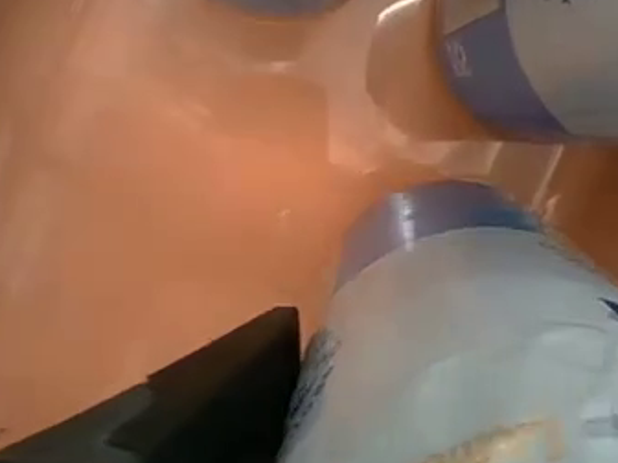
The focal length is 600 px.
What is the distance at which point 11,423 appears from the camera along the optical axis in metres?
0.184

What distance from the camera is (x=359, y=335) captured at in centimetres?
8.0

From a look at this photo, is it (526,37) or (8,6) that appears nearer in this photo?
(526,37)

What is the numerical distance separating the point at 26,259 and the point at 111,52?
60 mm

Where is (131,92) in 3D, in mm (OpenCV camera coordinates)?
(-46, -37, 170)

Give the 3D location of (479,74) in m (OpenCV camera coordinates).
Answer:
(0.041, -0.038, 0.138)

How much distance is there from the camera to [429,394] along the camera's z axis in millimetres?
61

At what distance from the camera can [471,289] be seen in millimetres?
75

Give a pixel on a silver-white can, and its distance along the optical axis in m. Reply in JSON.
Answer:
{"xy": [547, 394], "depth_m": 0.055}

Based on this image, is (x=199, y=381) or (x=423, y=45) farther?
(x=423, y=45)

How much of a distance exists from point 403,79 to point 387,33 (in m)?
0.014

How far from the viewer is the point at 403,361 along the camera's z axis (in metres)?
0.068

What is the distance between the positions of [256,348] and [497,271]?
0.036 m

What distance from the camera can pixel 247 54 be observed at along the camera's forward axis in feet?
0.555

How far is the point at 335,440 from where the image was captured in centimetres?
6.5

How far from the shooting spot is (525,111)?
0.414ft

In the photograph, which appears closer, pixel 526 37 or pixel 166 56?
pixel 526 37

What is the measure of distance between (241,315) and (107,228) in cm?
4.4
